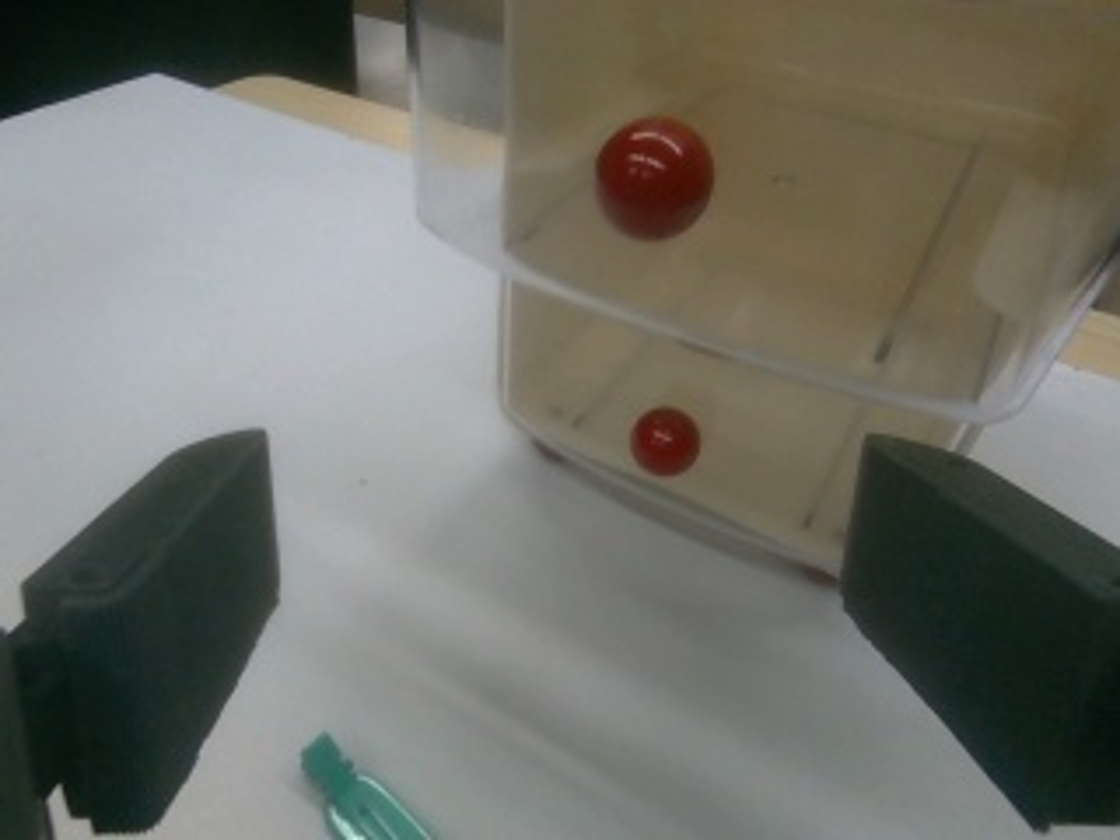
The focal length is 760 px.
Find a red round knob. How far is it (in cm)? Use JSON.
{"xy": [656, 166], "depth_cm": 10.6}
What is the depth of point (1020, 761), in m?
0.072
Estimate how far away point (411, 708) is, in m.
0.199
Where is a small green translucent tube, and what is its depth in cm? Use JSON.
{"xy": [351, 806], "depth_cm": 17.7}
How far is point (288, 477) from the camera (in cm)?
25.9
